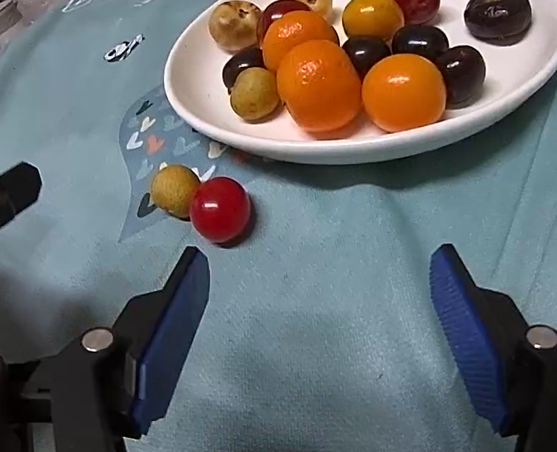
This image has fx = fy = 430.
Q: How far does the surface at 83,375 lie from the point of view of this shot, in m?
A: 0.071
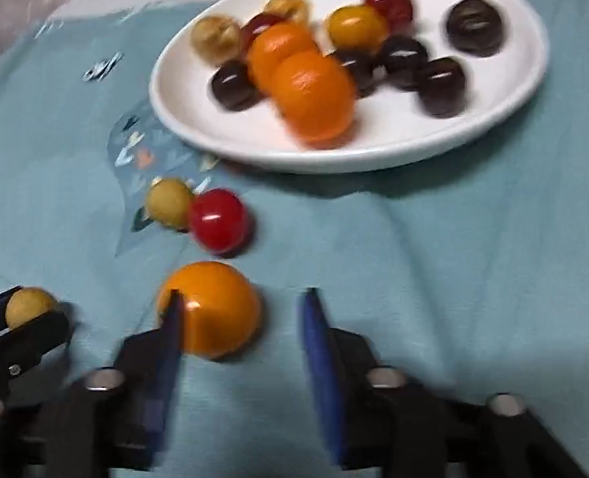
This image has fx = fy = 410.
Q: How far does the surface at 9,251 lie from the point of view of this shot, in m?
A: 0.227
